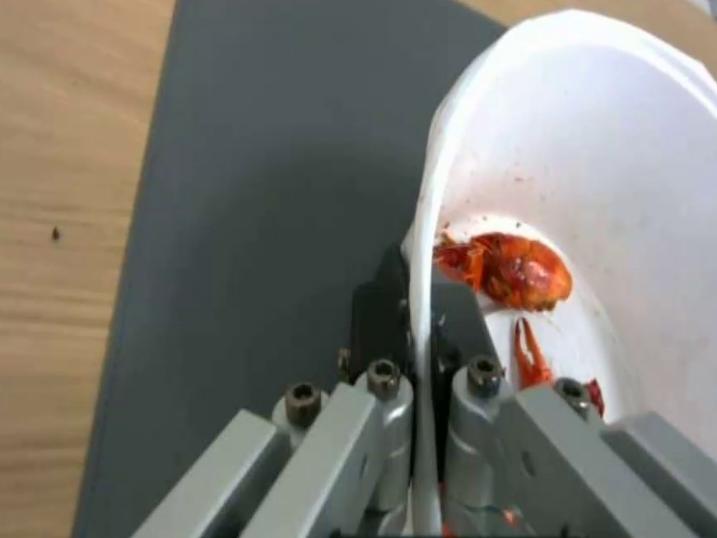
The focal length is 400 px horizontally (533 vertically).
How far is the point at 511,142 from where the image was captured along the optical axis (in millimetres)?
195

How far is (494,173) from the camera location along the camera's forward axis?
0.21 meters

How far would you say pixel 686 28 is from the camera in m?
0.57

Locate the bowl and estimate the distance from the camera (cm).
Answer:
(635,184), 20.0 cm

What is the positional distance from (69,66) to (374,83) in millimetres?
164

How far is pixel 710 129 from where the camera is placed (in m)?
0.17

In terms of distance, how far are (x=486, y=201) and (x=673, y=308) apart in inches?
4.29

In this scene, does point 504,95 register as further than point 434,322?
Yes

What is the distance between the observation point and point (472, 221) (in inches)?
8.72

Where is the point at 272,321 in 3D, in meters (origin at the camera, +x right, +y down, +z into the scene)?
(-0.039, 0.018, 0.186)

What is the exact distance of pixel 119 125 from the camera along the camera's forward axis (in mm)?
193

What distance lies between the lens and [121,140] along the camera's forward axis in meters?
0.19

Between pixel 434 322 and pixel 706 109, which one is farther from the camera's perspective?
pixel 706 109

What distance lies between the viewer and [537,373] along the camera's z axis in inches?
8.03

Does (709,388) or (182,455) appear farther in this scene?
(709,388)

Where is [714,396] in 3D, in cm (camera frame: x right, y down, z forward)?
(18.0, 4.9, 19.3)

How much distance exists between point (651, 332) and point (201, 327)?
23.5cm

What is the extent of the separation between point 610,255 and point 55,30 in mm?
303
